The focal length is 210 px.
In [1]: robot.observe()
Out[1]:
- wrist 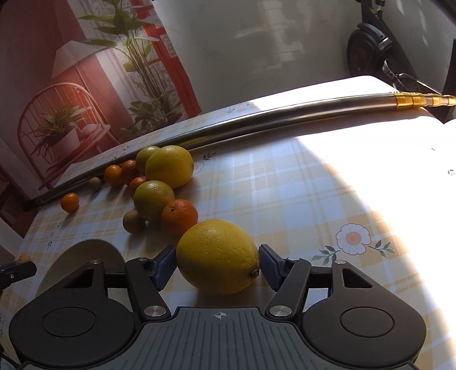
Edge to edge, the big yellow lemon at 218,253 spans 0.050 m.
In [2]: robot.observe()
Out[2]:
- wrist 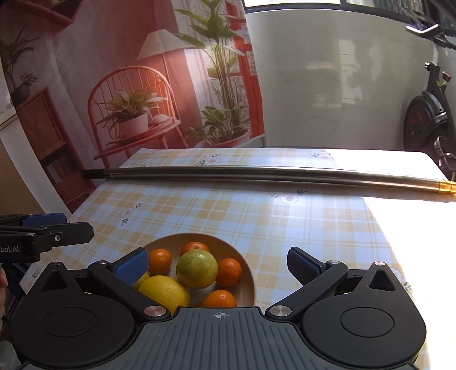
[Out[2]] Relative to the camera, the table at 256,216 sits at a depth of 0.345 m.
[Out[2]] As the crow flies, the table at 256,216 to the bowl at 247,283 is 0.132 m.
